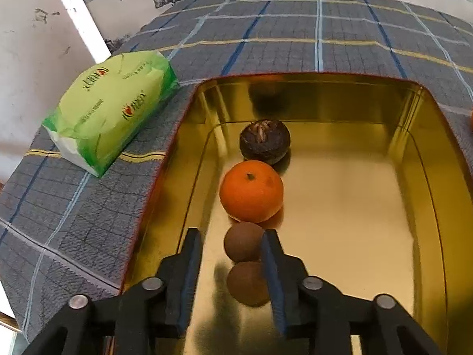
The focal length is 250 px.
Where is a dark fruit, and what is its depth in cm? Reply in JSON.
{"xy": [265, 141], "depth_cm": 16.6}
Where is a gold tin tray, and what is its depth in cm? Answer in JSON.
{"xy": [382, 211], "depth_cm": 14.2}
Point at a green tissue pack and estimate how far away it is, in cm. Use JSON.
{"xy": [111, 99], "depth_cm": 20.0}
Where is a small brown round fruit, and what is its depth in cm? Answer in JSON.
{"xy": [247, 284], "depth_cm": 11.7}
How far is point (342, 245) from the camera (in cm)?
13.6
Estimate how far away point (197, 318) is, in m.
0.127
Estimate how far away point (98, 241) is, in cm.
16.2
